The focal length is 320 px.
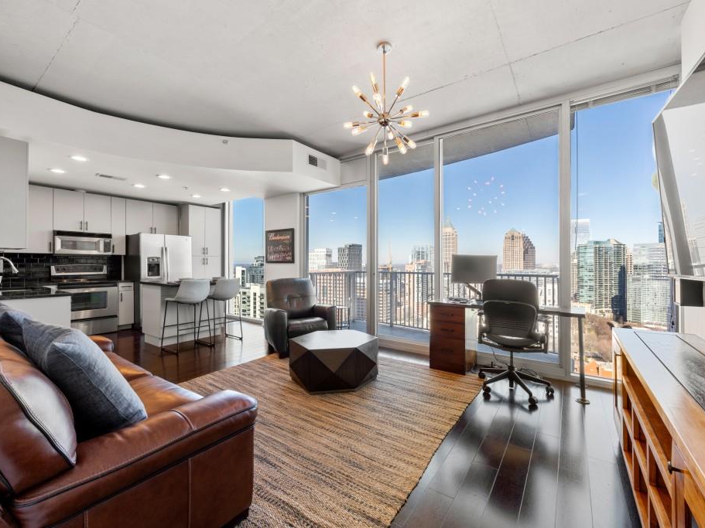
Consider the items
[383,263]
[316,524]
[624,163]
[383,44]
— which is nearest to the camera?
[316,524]

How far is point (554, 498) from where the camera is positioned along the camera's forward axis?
164 centimetres

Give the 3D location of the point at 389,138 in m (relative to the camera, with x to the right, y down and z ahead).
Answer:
(0.51, -1.71, 4.43)

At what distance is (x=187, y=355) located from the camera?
4.14 metres

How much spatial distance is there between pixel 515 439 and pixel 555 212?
2345 millimetres

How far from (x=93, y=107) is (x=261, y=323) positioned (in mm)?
4047

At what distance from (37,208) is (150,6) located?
4412 mm

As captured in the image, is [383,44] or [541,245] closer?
[383,44]

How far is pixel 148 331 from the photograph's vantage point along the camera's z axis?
4.79m

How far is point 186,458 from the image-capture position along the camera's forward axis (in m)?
1.18

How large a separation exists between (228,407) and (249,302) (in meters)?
5.44

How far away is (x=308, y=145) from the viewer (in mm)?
4715

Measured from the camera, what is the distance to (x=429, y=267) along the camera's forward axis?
434 centimetres

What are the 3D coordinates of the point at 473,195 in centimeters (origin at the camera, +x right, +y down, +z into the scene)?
(147, -83, 390)

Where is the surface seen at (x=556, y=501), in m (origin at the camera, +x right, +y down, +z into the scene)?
(1.02, 1.19, 1.62)

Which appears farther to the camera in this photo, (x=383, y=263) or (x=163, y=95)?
(x=383, y=263)

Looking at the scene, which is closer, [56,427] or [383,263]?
[56,427]

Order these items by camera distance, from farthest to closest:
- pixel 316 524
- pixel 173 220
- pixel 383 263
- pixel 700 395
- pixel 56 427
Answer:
pixel 173 220 > pixel 383 263 > pixel 316 524 > pixel 700 395 > pixel 56 427

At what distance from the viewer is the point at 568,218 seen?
3.26 meters

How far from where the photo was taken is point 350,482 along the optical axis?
5.74 ft

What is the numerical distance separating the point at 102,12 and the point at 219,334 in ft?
13.8

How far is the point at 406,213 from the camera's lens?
4.49 meters

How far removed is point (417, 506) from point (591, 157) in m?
3.42
